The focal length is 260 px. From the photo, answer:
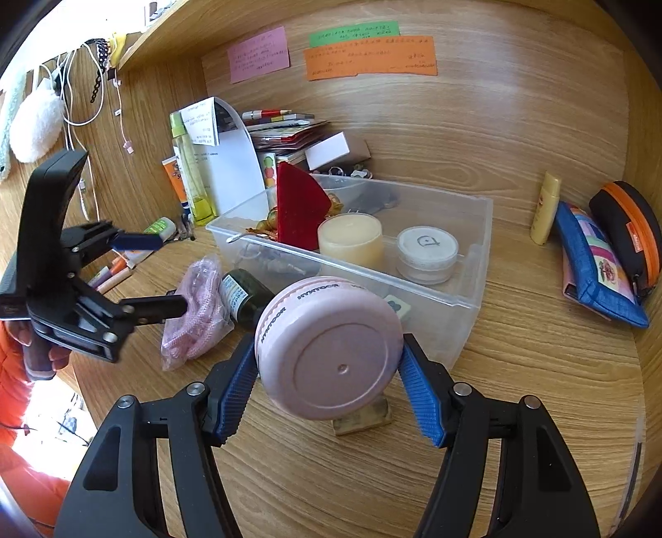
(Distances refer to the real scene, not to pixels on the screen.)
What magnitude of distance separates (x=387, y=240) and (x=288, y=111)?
276mm

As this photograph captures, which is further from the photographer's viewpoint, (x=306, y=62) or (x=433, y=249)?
(x=306, y=62)

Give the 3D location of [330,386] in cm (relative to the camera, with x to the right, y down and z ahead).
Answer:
(0.2, 4.6, 10.0)

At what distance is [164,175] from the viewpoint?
409 millimetres

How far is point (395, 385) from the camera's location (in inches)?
6.66

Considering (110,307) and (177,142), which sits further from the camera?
(177,142)

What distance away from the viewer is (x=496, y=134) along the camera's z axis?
0.255m

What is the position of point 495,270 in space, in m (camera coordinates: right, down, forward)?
(0.191, -0.006, 0.245)

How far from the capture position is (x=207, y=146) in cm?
36.5

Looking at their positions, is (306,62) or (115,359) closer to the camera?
(115,359)

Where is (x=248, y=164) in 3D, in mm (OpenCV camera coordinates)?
(-116, -165, 343)

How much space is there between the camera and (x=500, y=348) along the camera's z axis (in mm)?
173

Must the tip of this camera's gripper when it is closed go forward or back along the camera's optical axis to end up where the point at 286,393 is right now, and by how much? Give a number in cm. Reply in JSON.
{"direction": "back", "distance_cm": 3.6}

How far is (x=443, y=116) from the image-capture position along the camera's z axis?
0.281 meters

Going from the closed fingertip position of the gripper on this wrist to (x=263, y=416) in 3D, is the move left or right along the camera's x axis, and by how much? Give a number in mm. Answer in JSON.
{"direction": "left", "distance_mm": 46}

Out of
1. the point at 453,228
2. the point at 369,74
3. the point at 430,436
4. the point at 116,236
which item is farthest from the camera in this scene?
the point at 369,74

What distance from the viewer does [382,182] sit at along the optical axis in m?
0.273

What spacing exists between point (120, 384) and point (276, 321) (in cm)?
23.1

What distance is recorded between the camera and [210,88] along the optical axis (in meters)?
0.411

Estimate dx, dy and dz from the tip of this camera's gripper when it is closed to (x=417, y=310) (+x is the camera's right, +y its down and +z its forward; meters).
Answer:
(0.053, -0.016, 0.016)

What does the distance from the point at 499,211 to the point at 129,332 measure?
455 mm

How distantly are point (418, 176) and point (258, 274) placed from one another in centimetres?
28.2

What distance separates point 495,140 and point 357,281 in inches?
11.99

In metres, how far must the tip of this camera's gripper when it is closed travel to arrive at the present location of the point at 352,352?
0.034

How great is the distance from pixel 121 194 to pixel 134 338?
0.952 feet

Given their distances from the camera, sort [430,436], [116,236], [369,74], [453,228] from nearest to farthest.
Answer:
[430,436] → [116,236] → [453,228] → [369,74]

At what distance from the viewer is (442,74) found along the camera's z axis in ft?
0.788
